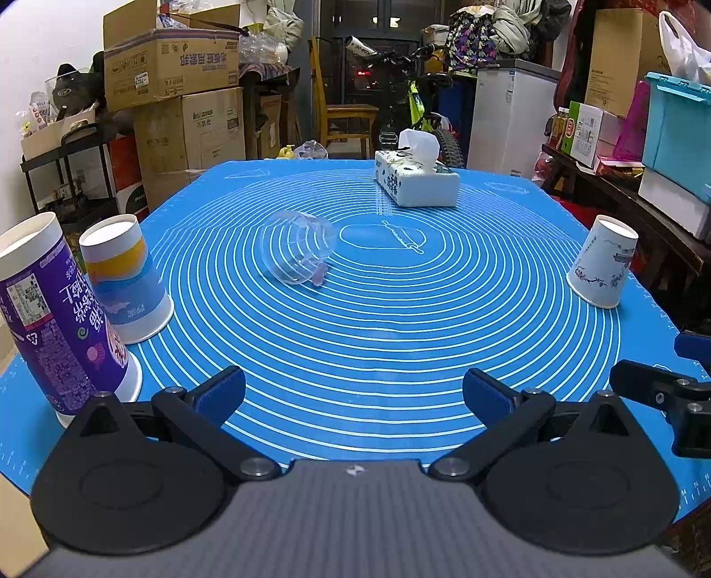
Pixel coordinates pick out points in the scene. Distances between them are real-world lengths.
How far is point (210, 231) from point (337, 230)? 15 centimetres.
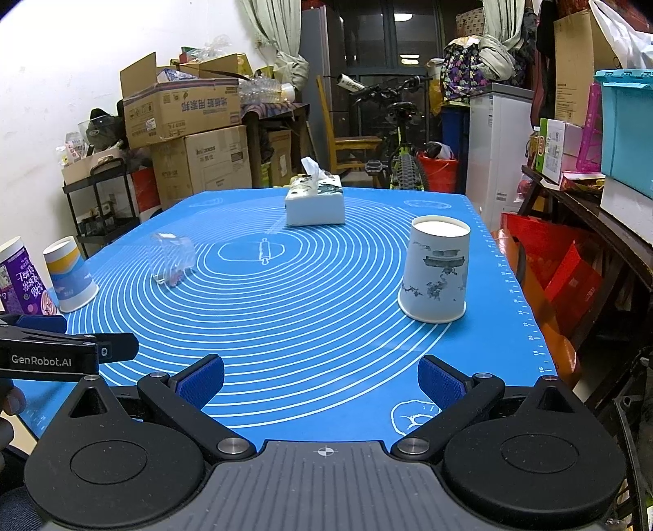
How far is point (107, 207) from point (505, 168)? 189 centimetres.
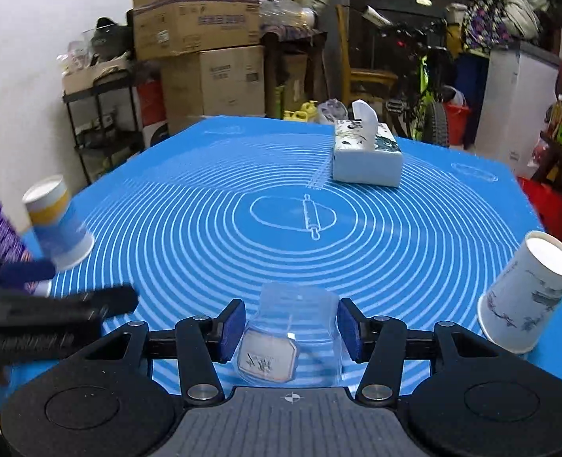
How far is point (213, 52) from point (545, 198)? 126 centimetres.
